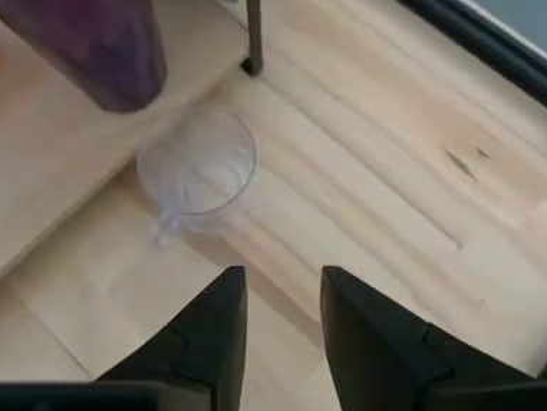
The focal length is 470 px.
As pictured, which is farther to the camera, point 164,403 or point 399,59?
point 399,59

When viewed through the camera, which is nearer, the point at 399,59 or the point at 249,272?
the point at 249,272

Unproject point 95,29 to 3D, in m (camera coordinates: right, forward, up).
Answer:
(-0.091, 0.230, 0.090)

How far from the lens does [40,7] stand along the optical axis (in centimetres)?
20.0

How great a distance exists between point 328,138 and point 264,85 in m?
0.07

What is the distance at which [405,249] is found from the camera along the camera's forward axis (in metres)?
0.36

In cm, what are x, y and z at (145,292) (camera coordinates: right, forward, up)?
(-9.8, 34.8, -6.6)

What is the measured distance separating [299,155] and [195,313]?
30.6 centimetres

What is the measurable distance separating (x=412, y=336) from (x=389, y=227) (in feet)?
0.98

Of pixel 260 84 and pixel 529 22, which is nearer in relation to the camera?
pixel 260 84

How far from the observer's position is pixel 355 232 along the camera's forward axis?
0.36m

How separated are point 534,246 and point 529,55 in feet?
0.51

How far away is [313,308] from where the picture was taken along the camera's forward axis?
348mm

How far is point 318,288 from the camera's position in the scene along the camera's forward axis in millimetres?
351

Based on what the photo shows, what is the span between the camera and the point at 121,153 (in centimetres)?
33.2

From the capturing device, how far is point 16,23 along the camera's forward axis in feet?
0.71

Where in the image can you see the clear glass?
(200,170)

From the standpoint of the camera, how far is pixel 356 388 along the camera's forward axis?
8.3 centimetres
